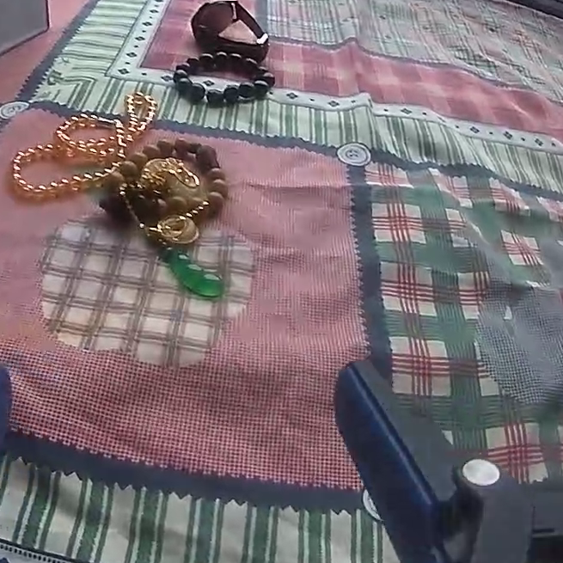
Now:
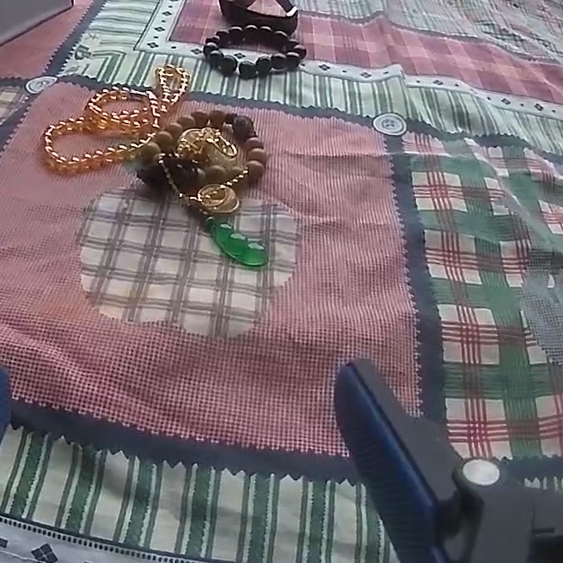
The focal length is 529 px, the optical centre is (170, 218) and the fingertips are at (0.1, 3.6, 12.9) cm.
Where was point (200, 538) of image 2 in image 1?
[147, 557]
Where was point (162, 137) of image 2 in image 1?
[126, 166]
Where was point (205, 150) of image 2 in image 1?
[166, 181]
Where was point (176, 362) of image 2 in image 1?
[129, 389]
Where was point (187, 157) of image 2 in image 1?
[150, 188]
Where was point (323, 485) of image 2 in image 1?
[267, 510]
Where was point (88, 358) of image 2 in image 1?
[46, 384]
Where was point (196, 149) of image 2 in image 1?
[158, 179]
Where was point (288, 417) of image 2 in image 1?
[235, 444]
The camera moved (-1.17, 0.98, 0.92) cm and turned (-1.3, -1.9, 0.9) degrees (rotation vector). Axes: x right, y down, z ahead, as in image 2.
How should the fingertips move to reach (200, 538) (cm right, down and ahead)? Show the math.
Match in image 1: (147, 557)
Lens distortion: too large to triangulate
Depth by eye ~ 16.5 cm
Right of the camera ~ 1.1 cm
Down from the camera ~ 11.5 cm
From the fingertips = (right, down, depth) - fingertips = (1.1, 11.5, 16.5) - (0.1, 3.6, 12.9) = (1.0, 7.9, 3.6) cm
Is that point where the fingertips would close? no
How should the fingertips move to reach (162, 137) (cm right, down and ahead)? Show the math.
Match in image 1: (126, 166)
Lens distortion: small
Corrected for the turn = (126, 166) rotated by (1.3, 1.9, -0.9) degrees = (143, 155)
Shift in x = 143 - 162 = -19 px
Pixels from centre = 143 - 170 = -27 px
Depth = (focal length * move right - pixels from centre * move ahead) / shift = (529 * (-1.17) - (-27) * 0.92) / (-19) = (-618.93 - (-24.84)) / (-19) = -594.09 / (-19) = 31.3 cm
Right of the camera = (x - centre x) * depth / focal length = (162 - 170) * 31.3 / 529 = -0.5 cm
Down from the camera = (y - centre y) * depth / focal length = (137 - 218) * 31.3 / 529 = -4.8 cm
From the fingertips = (right, down, depth) - fingertips = (-0.5, -4.8, 31.3) - (0.1, 3.6, 12.9) = (-0.6, -8.4, 18.4) cm
Is that point where the fingertips would close? no
